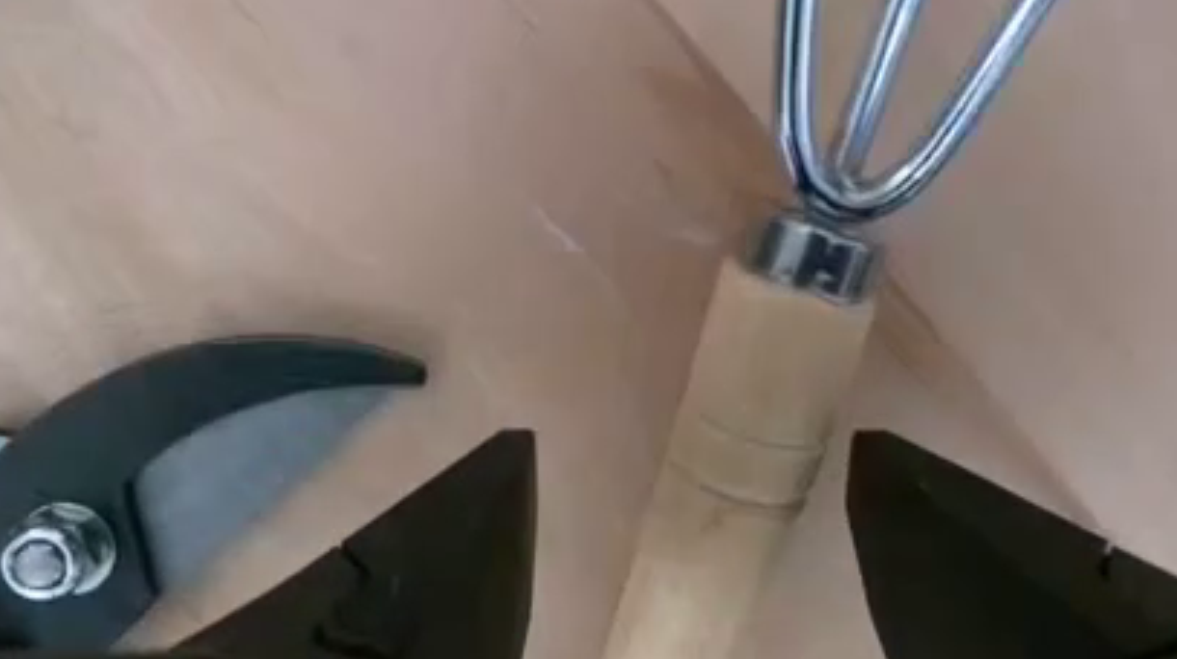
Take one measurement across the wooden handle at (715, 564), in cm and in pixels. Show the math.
Physical size ~ 1.4 cm
Opposite edges: (641, 542), (762, 579)
Size in pixels = sqrt((762 - 641)**2 + (579 - 542)**2) = 127 px
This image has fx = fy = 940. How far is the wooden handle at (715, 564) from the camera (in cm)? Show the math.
Distance = focal length * physical size / size in pixels = 940 * 1.4 / 127 = 10.4 cm
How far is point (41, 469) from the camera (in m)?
0.116
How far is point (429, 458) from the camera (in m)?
0.122
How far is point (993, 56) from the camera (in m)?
0.100
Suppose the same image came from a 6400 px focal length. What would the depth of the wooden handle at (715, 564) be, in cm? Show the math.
Distance = focal length * physical size / size in pixels = 6400 * 1.4 / 127 = 70.6 cm
